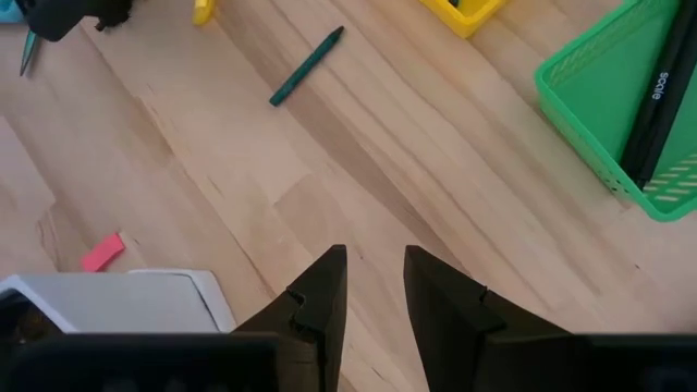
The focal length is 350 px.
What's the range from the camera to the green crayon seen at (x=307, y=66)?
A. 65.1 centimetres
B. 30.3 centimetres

B. 30.3 centimetres

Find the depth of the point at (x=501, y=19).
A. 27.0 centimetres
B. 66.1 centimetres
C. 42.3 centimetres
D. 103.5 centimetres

A. 27.0 centimetres

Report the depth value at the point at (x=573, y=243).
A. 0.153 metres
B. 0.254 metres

B. 0.254 metres

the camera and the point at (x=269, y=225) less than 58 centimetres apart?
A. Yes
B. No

A. Yes

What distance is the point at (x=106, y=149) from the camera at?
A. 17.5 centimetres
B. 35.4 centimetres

B. 35.4 centimetres

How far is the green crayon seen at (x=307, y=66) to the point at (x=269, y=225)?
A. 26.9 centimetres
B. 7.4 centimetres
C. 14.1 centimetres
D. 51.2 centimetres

C. 14.1 centimetres

